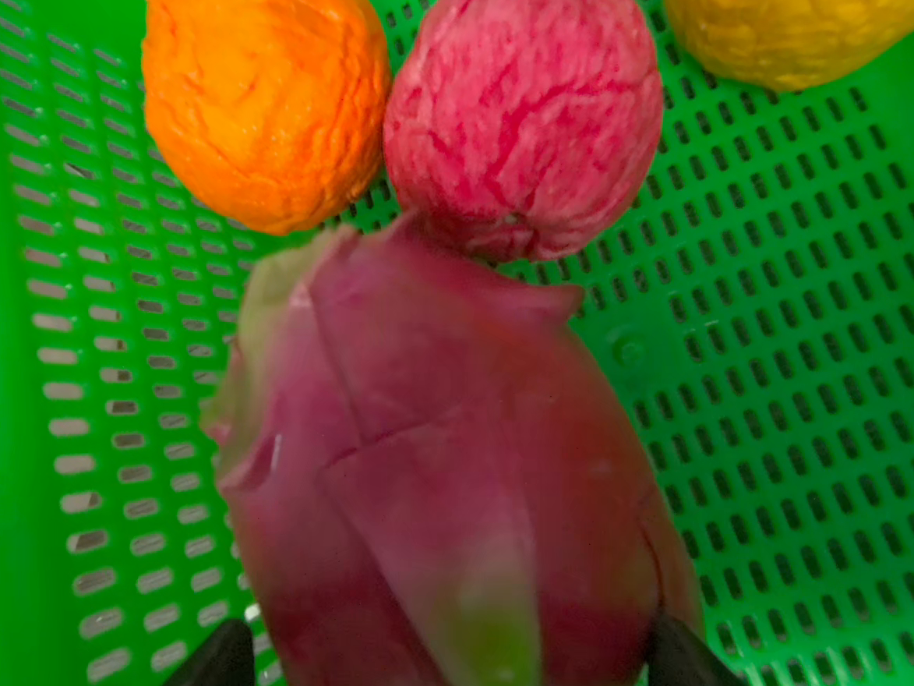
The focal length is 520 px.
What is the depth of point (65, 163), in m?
0.13
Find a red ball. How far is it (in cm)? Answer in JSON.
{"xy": [524, 92], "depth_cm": 11.1}
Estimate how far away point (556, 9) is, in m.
0.11
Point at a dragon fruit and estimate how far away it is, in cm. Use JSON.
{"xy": [435, 489], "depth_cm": 7.3}
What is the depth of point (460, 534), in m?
0.07
